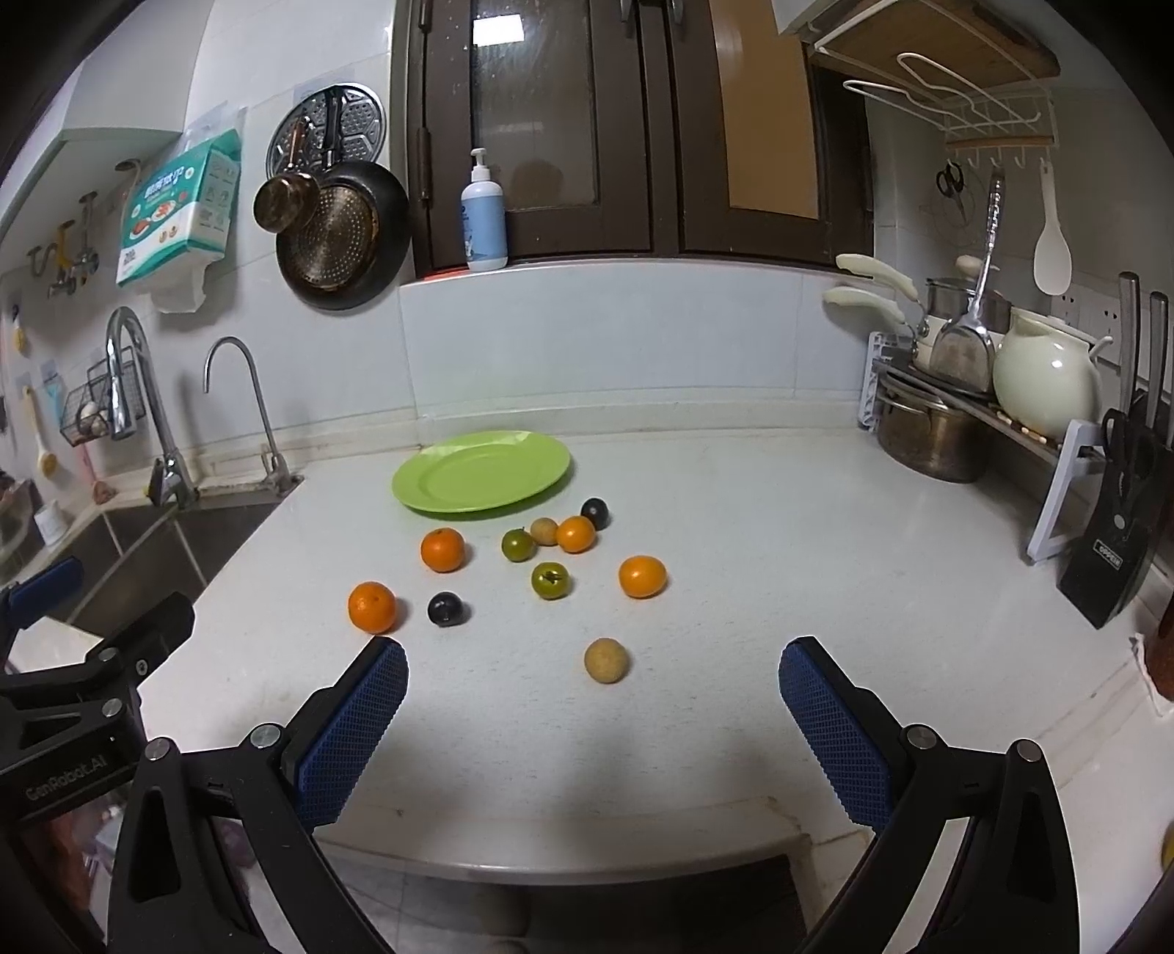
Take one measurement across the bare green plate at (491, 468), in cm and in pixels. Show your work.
Real span ≈ 21.6 cm
Edge pixels: (392, 488), (569, 454)
Span in the image = √((569 - 392)² + (488 - 454)²) = 180 px
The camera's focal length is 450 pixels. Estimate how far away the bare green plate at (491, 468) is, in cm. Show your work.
Depth = focal length · real span / span in the image = 450 · 21.6 / 180 = 54.0 cm
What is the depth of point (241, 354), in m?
0.56
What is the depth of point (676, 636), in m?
0.31
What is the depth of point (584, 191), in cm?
55.6
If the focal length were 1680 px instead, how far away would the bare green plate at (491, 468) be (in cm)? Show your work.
Depth = focal length · real span / span in the image = 1680 · 21.6 / 180 = 201.6 cm
